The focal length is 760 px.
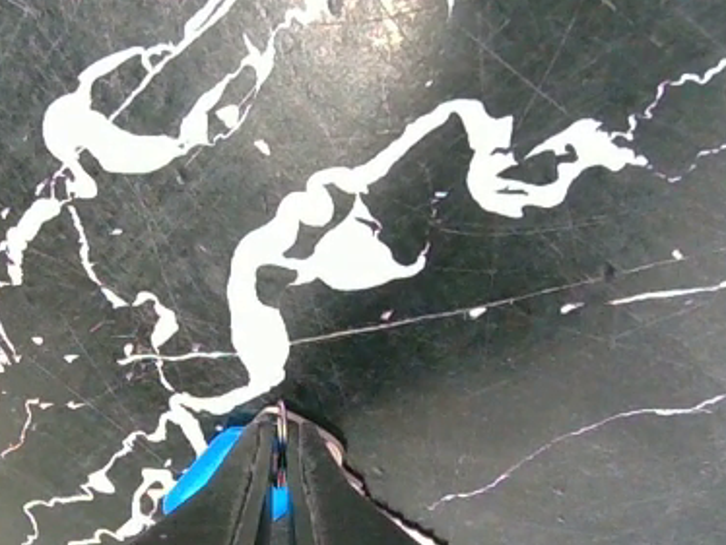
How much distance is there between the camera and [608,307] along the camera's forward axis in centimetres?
12.2

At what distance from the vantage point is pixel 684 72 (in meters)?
0.103

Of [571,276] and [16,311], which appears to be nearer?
[571,276]

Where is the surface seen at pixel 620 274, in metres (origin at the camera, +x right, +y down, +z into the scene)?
(0.038, 0.001, 0.118)

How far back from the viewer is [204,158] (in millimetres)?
126

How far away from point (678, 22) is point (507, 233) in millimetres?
36

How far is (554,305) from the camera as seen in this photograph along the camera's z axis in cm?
12.4

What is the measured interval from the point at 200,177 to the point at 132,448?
0.246 ft

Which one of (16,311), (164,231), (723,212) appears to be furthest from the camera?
(16,311)

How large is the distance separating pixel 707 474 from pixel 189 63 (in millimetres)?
109

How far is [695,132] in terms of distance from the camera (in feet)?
0.348

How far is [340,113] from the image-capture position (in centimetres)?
11.6

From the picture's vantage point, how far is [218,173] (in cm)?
12.7

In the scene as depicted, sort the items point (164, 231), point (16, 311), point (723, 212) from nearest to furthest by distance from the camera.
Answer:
point (723, 212) < point (164, 231) < point (16, 311)

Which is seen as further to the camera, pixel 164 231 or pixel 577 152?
pixel 164 231

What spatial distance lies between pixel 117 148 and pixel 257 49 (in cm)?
3.2

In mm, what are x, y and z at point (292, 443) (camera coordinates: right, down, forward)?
(-13, 32, 138)

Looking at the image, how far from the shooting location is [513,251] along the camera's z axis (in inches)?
4.75

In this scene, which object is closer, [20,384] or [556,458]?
[556,458]

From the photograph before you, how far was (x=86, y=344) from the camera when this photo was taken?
15.6cm

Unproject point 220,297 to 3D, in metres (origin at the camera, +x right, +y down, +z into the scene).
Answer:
(-0.027, 0.005, 0.140)

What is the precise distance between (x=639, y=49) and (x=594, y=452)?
0.227ft
